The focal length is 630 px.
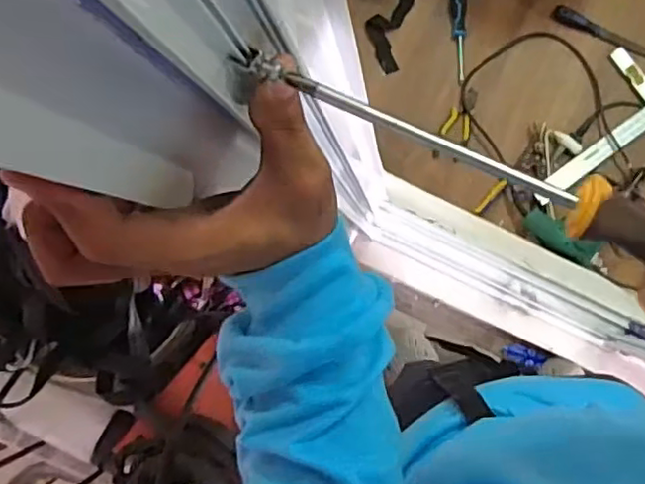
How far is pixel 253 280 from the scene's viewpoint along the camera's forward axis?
0.322 meters

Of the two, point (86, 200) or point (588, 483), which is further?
point (588, 483)

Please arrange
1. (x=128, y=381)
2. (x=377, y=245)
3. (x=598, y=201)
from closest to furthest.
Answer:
(x=598, y=201)
(x=128, y=381)
(x=377, y=245)

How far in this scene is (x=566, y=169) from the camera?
1259 millimetres

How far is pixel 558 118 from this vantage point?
1.264 m

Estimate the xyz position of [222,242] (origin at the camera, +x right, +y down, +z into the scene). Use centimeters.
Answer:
(-4.1, -0.1, 28.6)

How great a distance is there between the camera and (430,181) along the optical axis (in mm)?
1315

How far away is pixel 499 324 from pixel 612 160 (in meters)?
0.427

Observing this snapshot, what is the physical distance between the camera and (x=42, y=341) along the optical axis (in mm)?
1076

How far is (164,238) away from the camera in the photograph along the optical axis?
0.274 m

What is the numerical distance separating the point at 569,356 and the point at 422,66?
68.2 centimetres

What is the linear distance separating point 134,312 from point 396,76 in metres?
0.705

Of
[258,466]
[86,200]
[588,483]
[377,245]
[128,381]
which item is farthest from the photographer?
[377,245]

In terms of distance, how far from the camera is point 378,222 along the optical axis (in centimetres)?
124.6

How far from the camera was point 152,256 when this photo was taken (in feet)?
0.893

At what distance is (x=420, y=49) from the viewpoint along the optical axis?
1325 millimetres

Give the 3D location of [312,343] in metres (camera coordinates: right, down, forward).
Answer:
(-0.003, 0.051, 0.326)

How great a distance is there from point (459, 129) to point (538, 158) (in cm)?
18.1

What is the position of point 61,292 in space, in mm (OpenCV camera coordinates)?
(-388, 74, 1076)

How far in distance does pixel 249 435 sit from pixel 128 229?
0.135m

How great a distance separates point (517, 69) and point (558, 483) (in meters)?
1.151

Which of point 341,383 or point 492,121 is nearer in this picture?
point 341,383
